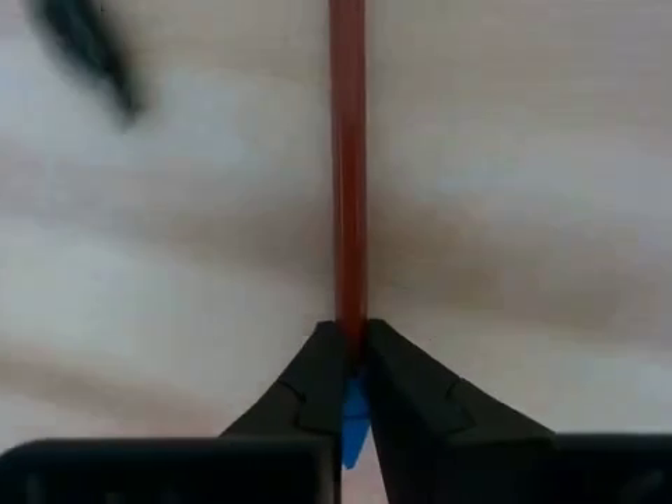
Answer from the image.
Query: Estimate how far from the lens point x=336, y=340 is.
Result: Looking through the camera, point x=336, y=340 is about 9.2 cm away.
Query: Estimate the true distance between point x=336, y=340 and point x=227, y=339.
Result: Point x=336, y=340 and point x=227, y=339 are 3.4 cm apart.
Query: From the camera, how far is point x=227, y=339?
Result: The depth of point x=227, y=339 is 11.3 cm.
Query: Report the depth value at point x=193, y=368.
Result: In camera coordinates, point x=193, y=368 has a depth of 11.5 cm.
